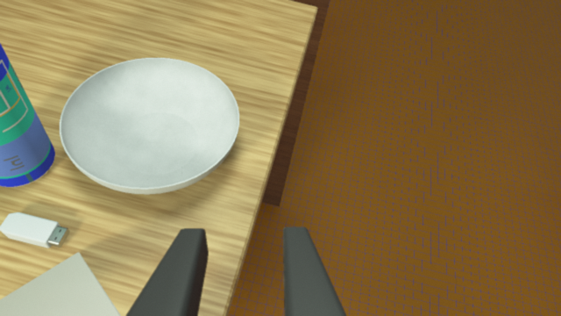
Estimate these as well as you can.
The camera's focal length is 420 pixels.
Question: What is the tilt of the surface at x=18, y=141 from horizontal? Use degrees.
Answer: 90

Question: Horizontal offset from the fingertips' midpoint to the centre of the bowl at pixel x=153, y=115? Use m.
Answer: 0.195

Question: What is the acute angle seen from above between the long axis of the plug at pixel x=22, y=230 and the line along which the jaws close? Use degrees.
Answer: 13

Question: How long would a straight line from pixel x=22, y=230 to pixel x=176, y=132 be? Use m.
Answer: 0.142

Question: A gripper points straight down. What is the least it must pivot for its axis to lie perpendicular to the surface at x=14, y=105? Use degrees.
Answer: 90

